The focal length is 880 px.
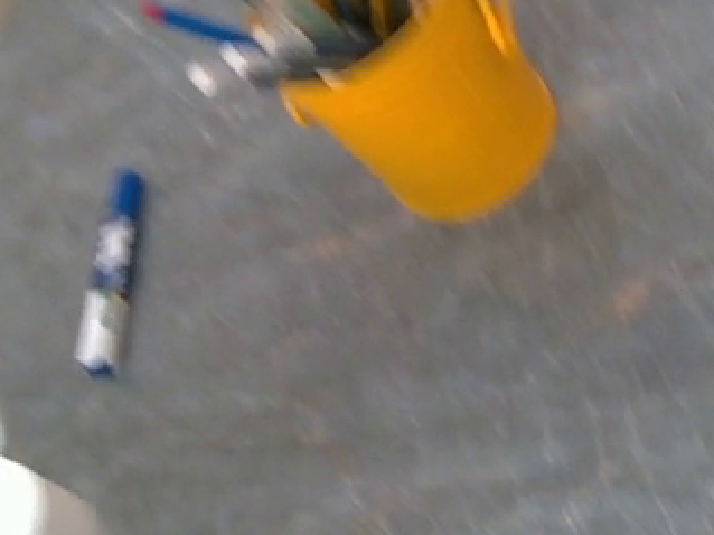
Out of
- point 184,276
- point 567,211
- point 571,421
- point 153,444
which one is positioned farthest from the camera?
point 184,276

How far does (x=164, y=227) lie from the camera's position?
0.53 metres

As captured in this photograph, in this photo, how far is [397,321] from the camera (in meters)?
0.42

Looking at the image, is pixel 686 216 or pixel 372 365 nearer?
pixel 686 216

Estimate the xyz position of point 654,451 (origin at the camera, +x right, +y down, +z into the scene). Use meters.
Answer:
(0.115, 0.071, 0.328)

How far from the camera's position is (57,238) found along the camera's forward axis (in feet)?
1.92

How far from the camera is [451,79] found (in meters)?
0.34

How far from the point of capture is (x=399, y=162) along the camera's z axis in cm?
38.2

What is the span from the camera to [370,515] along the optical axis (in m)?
0.38

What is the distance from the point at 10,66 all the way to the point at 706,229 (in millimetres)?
562

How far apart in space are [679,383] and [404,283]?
14.2 cm

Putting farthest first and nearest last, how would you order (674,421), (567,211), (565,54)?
(565,54) → (567,211) → (674,421)

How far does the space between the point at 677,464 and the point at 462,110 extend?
0.538 feet

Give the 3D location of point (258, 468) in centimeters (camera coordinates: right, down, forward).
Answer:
(-4.7, 9.7, 42.4)

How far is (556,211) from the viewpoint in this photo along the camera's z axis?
1.290ft

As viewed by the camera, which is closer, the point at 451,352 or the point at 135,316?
the point at 451,352

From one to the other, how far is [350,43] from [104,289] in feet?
0.83

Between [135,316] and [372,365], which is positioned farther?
[135,316]

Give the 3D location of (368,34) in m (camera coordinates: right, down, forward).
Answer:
(0.005, -0.102, 0.386)

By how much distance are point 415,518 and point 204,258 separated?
206mm

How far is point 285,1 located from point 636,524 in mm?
252

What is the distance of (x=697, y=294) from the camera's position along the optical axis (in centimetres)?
34.3

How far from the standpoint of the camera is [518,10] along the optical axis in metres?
0.45
